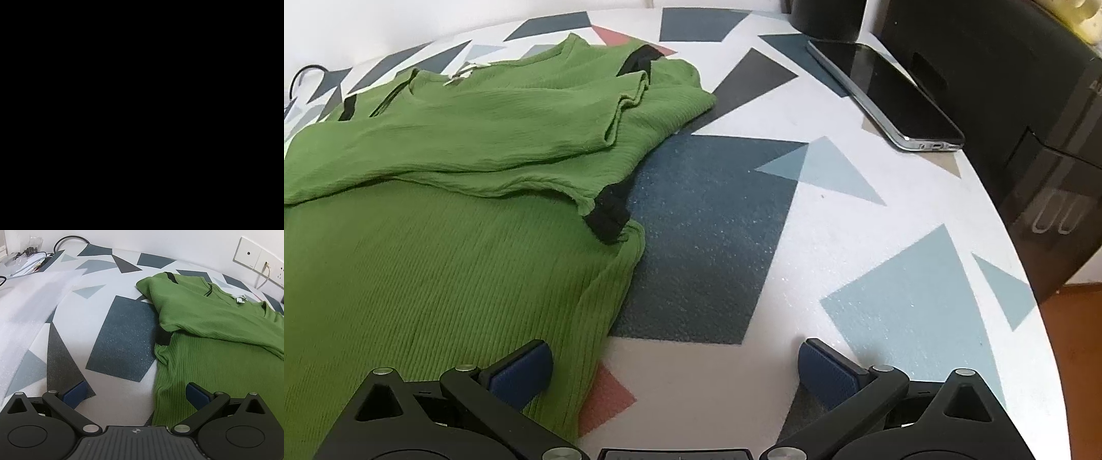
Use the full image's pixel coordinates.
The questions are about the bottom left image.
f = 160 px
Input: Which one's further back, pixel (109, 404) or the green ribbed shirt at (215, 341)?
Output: green ribbed shirt at (215, 341)
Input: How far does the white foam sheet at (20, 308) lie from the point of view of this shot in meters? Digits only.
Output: 0.22
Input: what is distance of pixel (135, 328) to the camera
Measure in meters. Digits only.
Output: 0.22
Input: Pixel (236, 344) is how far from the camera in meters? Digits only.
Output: 0.22
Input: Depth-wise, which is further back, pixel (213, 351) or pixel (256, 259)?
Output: pixel (256, 259)
